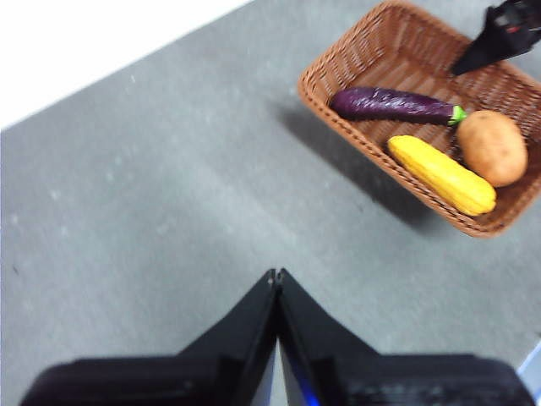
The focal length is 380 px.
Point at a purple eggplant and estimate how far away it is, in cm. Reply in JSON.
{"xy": [392, 105], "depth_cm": 51.8}
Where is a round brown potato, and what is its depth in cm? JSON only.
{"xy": [491, 146], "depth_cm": 45.4}
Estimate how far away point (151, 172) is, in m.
0.60
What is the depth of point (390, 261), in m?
0.50
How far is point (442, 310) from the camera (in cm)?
46.0
